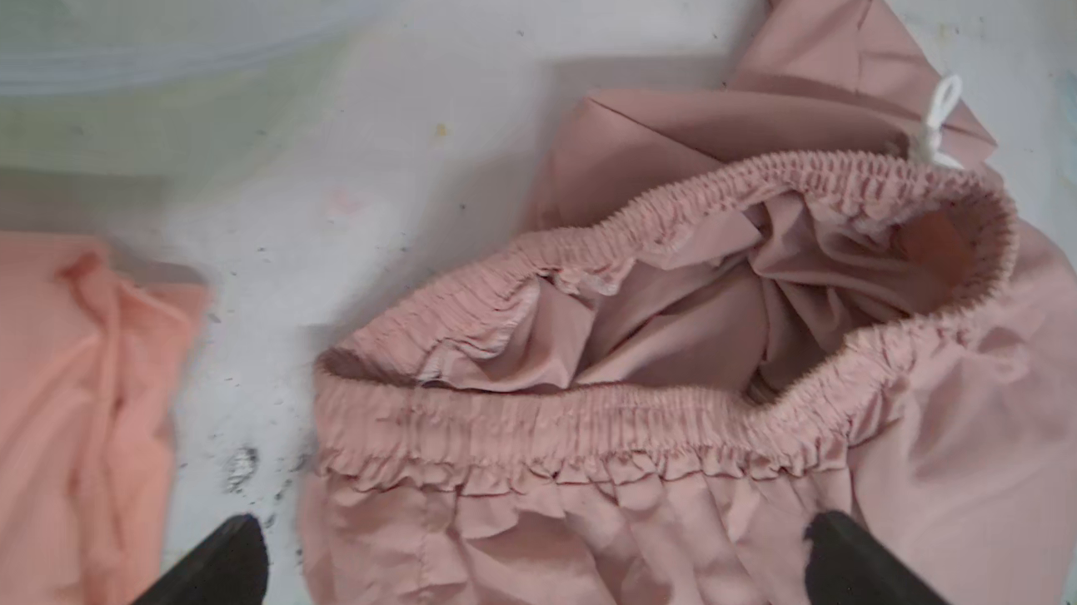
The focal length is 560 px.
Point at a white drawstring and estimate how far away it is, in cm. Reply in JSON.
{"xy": [946, 97], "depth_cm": 23.3}
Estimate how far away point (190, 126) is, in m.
0.258
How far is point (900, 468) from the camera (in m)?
0.215
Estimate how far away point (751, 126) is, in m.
0.278
